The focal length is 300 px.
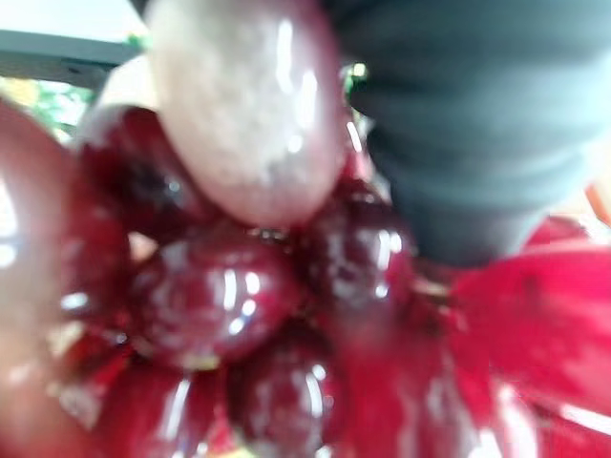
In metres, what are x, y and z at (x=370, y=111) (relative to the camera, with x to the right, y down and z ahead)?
(0.013, -0.029, 0.064)

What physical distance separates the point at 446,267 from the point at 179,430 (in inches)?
3.08

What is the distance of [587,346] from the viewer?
6.4cm

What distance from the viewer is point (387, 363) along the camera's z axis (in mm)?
69

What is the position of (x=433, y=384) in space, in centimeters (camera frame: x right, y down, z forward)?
(2.7, 3.1, 6.6)

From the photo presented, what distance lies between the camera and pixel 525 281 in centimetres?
7.2

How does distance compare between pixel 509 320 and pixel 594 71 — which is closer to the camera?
pixel 594 71

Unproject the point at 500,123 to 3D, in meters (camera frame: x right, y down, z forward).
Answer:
(0.034, -0.022, 0.054)

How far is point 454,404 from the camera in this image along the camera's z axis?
65 millimetres

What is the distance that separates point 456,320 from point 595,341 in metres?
0.028

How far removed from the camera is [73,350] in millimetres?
76

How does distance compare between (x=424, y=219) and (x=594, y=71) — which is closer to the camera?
(x=594, y=71)

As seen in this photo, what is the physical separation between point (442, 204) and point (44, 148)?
8.0 centimetres

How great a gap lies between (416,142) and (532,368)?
0.059 metres

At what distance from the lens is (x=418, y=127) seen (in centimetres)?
6.0

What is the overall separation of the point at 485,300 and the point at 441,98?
51 millimetres

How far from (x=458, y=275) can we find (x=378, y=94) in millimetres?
54

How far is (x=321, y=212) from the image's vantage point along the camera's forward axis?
0.222 feet

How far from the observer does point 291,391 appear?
2.46 inches

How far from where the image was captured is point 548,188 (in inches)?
2.51
